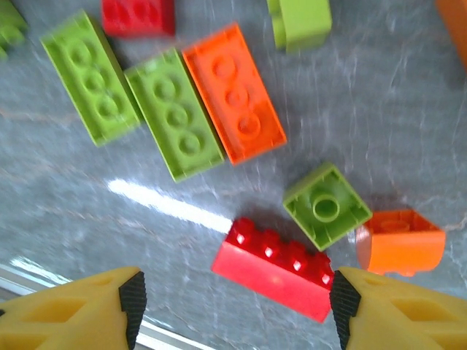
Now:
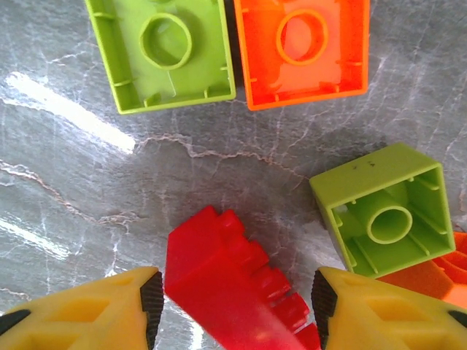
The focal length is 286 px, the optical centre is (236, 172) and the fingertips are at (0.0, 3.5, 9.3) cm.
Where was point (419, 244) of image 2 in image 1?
[353, 217]
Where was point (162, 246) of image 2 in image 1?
[211, 255]
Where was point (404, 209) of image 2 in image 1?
[330, 198]
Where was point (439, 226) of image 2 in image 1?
[357, 203]
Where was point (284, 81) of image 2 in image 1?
[248, 146]
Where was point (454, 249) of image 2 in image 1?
[371, 215]
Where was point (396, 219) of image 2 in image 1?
[331, 204]
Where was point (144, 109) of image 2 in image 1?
[186, 178]
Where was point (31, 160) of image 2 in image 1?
[139, 217]
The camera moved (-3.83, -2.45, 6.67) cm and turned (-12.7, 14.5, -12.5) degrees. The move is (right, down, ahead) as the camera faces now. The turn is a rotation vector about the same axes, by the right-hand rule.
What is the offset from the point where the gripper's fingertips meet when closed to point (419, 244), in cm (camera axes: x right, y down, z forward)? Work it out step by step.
Same point in image 1: (353, 217)
Lens distortion: small
With the camera's turn undone = (353, 217) rotated by (12.7, -14.5, 12.5) degrees = (269, 167)
Disparity in x = 269 - 419 = -150 px
Pixels from centre = 269 - 236 = 33 px
Depth = (focal length * move right - pixels from centre * move ahead) / disparity = (286 * (-3.83) - 33 * 6.67) / (-150) = (-1095.38 - 220.11) / (-150) = -1315.49 / (-150) = 8.8 cm
Right of the camera = (x - centre x) * depth / focal length = (419 - 236) * 8.8 / 286 = 5.6 cm
Down from the camera = (y - centre y) * depth / focal length = (244 - 172) * 8.8 / 286 = 2.2 cm
Offset = (right, down, depth) - fingertips = (5.6, 2.2, 8.8) - (0.0, 3.5, 9.3) = (5.6, -1.3, -0.5) cm
Between the fingers? no
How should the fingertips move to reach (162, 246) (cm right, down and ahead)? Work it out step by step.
Same point in image 1: (211, 255)
Lens distortion: small
With the camera's turn undone = (211, 255) rotated by (12.7, -14.5, 12.5) degrees = (126, 177)
Disparity in y = 177 - 246 = -69 px
Pixels from centre = 177 - 172 = 5 px
Depth = (focal length * move down - pixels from centre * move ahead) / disparity = (286 * (-2.45) - 5 * 6.67) / (-69) = (-700.7 - 33.35) / (-69) = -734.05 / (-69) = 10.6 cm
Right of the camera = (x - centre x) * depth / focal length = (162 - 236) * 10.6 / 286 = -2.7 cm
Down from the camera = (y - centre y) * depth / focal length = (246 - 172) * 10.6 / 286 = 2.7 cm
Offset = (right, down, depth) - fingertips = (-2.7, 2.7, 10.6) - (0.0, 3.5, 9.3) = (-2.7, -0.8, 1.3) cm
Between the fingers? maybe
